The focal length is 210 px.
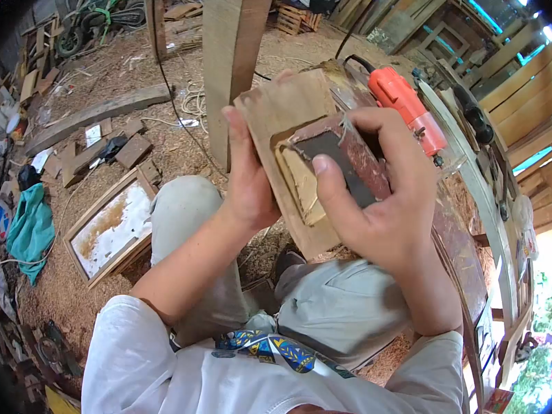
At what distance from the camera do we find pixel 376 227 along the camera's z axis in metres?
0.135

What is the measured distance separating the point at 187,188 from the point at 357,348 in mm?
380

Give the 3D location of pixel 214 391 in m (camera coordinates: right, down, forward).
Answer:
(-0.062, 0.178, 0.141)

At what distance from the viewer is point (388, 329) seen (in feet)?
0.850

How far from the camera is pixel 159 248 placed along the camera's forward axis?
0.992ft

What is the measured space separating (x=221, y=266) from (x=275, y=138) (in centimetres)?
16.5

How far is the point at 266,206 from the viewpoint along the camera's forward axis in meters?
0.213

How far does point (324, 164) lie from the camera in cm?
14.1

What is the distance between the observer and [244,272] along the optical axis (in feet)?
2.611

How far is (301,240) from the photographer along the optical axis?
0.203 meters

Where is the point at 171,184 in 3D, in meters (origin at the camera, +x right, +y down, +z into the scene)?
(-0.167, -0.036, 0.311)

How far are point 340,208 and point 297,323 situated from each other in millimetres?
327

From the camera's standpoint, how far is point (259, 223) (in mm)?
226

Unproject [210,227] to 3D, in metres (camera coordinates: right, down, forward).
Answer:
(-0.073, 0.023, 0.226)

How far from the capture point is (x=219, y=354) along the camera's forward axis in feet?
0.742
